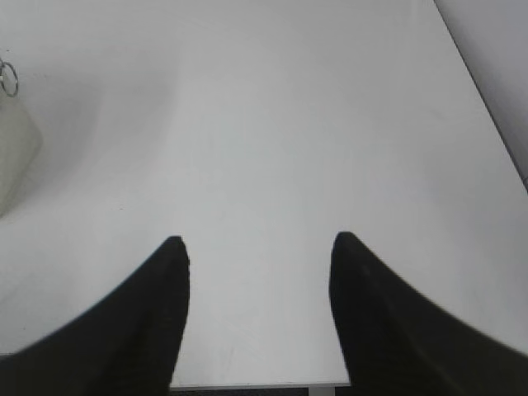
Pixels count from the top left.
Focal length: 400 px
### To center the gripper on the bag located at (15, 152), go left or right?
left

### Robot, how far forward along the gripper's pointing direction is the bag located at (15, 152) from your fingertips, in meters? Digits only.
0.251

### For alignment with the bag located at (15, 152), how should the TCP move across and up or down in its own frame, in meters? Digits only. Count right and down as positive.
[-0.217, 0.053]

